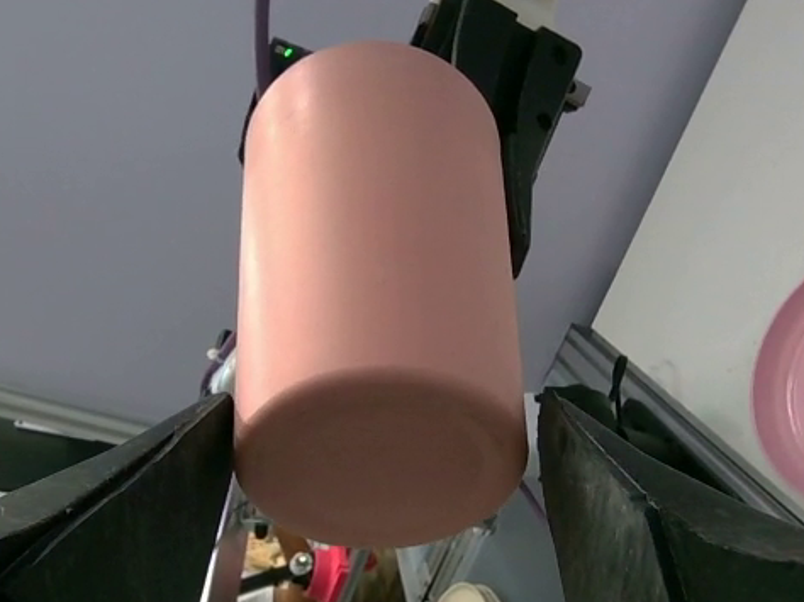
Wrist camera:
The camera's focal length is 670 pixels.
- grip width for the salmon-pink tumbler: 2.5 inches
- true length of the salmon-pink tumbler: 5.3 inches
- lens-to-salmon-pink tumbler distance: 5.1 inches
